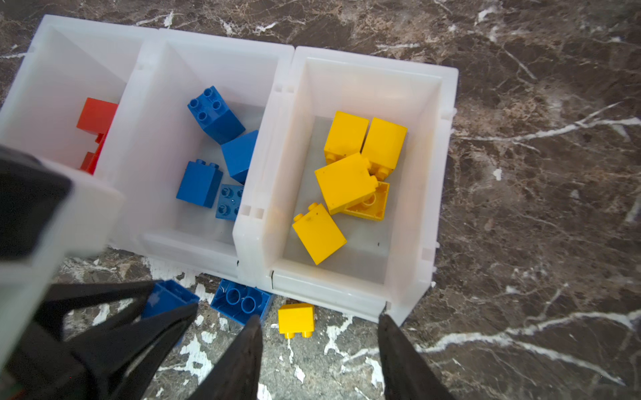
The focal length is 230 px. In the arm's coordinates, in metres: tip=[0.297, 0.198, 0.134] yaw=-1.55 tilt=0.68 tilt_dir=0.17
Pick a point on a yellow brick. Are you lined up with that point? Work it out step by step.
Yellow brick: pixel (321, 236)
Spot straight below the gripper: (328, 293)
Error right in the picture ~ -0.006 m
Error up in the picture ~ 0.041 m
Picture right, in the arm's axes = (cos(yaw), sin(yaw)) = (cos(-1.55), sin(-1.55)) = (0.021, -1.000)
Picture up, in the arm's axes = (-sin(yaw), cos(yaw)) = (1.000, 0.021)
Move = error right * picture right + error up * picture up = -0.006 * (0.021, -1.000) + 0.041 * (1.000, 0.021) = (0.041, 0.007) m
New position = tip + move = (0.297, 0.198) + (0.041, 0.007) = (0.338, 0.205) m
Distance to move = sqrt(0.041**2 + 0.007**2) = 0.042 m
Lined up (within 0.02 m)? 0.042 >= 0.02, so no
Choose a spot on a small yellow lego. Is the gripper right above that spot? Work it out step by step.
Small yellow lego: pixel (386, 136)
Spot straight below the gripper: (328, 293)
Error right in the picture ~ 0.052 m
Error up in the picture ~ 0.122 m
Picture right, in the arm's axes = (cos(yaw), sin(yaw)) = (cos(-1.55), sin(-1.55)) = (0.021, -1.000)
Picture up, in the arm's axes = (-sin(yaw), cos(yaw)) = (1.000, 0.021)
Move = error right * picture right + error up * picture up = 0.052 * (0.021, -1.000) + 0.122 * (1.000, 0.021) = (0.123, -0.049) m
New position = tip + move = (0.297, 0.198) + (0.123, -0.049) = (0.420, 0.149) m
Distance to move = sqrt(0.123**2 + (-0.049)**2) = 0.132 m
Lined up (within 0.02 m)? 0.132 >= 0.02, so no
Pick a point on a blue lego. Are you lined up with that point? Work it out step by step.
Blue lego: pixel (219, 122)
Spot straight below the gripper: (328, 293)
Error right in the picture ~ -0.104 m
Error up in the picture ~ 0.142 m
Picture right, in the arm's axes = (cos(yaw), sin(yaw)) = (cos(-1.55), sin(-1.55)) = (0.021, -1.000)
Picture up, in the arm's axes = (-sin(yaw), cos(yaw)) = (1.000, 0.021)
Move = error right * picture right + error up * picture up = -0.104 * (0.021, -1.000) + 0.142 * (1.000, 0.021) = (0.140, 0.107) m
New position = tip + move = (0.297, 0.198) + (0.140, 0.107) = (0.437, 0.305) m
Distance to move = sqrt(0.140**2 + 0.107**2) = 0.176 m
Lined up (within 0.02 m)? 0.176 >= 0.02, so no
